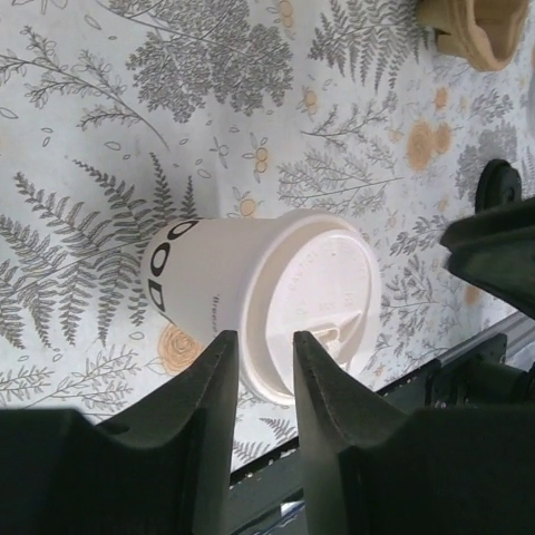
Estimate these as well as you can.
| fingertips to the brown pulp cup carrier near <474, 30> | 34.5 cm |
